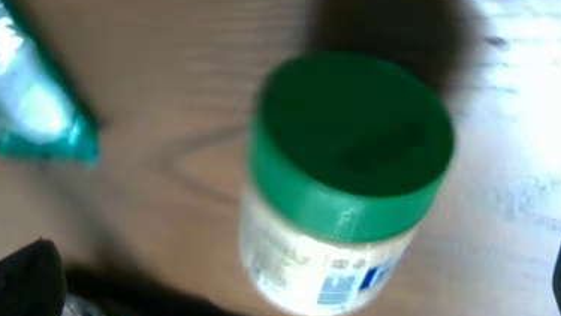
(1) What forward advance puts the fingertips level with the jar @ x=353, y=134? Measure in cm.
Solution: 5.3
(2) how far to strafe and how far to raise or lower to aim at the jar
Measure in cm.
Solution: right 1.5, then up 0.4
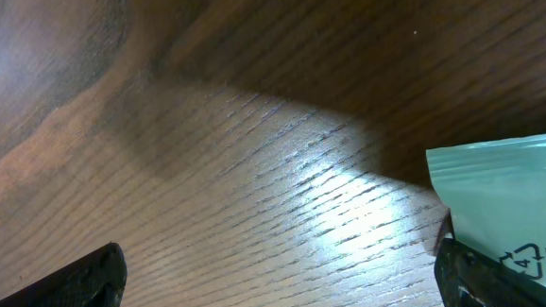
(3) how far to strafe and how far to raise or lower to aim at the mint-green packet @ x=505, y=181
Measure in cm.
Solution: right 5.7, then up 3.5
